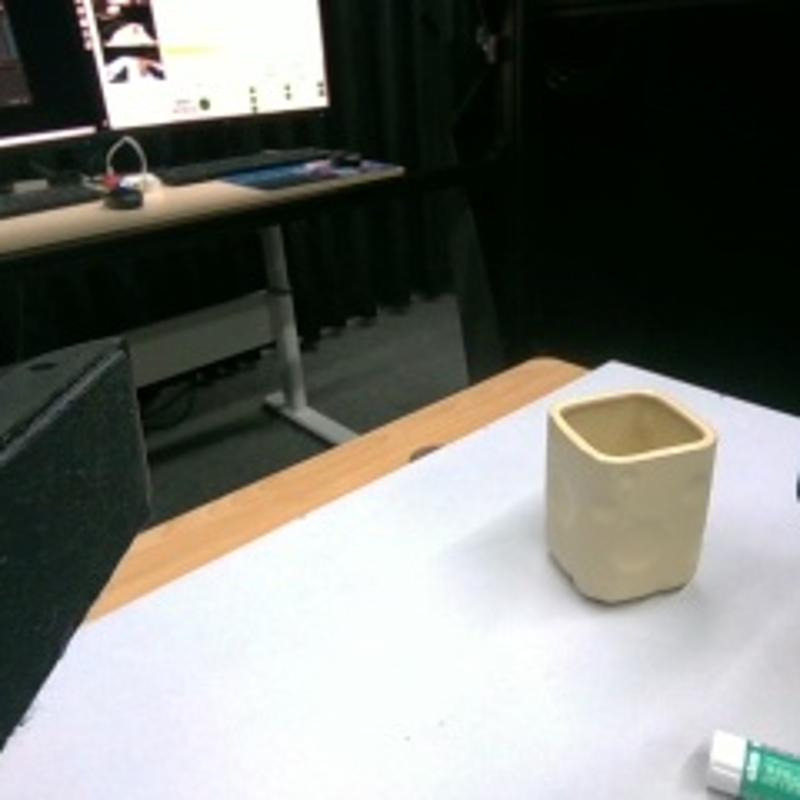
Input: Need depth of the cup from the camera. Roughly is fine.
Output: 41 cm.
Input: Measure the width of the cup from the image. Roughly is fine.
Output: 9 cm.
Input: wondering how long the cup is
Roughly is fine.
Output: 13 cm.
